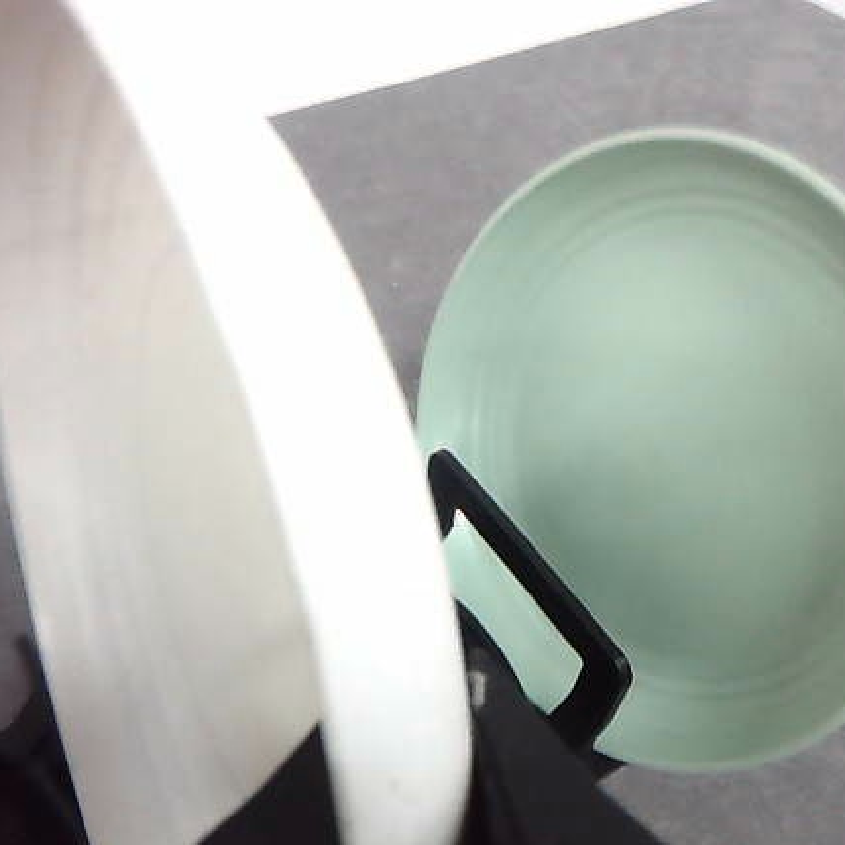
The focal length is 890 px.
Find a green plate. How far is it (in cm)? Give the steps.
Pixel: (698, 435)
Opposite edges: (621, 136), (768, 760)
Size in the image = √((768 − 621)² + (760 − 136)²) = 641 px
Actual size ≈ 19.5 cm
Depth = focal length × actual size ÷ size in the image = 890 × 19.5 ÷ 641 = 27.1 cm
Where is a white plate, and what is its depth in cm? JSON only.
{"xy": [169, 533], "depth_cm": 20.0}
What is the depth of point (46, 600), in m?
0.229
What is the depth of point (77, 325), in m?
0.203
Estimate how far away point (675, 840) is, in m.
0.319
